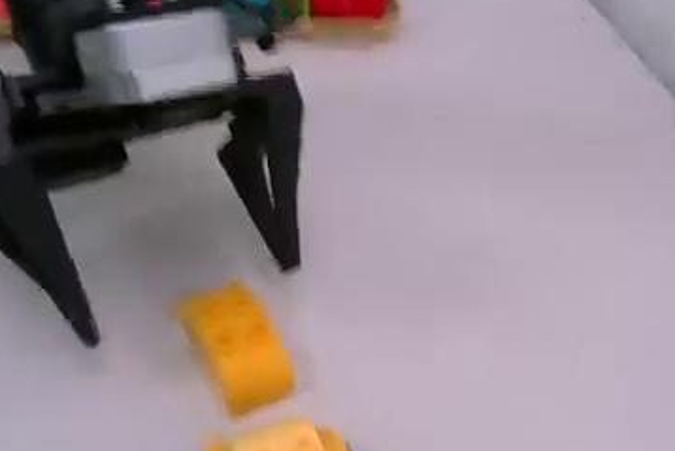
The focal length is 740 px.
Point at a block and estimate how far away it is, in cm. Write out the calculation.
Position in the image: (240, 348)
Endpoints: (211, 290), (268, 405)
Size in pixels = sqrt((268 - 211)^2 + (405 - 290)^2) = 128 px
Actual size ≈ 5.9 cm
Distance from the camera = focal length * actual size / size in pixels = 740 * 5.9 / 128 = 34.1 cm
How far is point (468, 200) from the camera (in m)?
0.446
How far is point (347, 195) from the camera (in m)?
0.428
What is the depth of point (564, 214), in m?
0.459
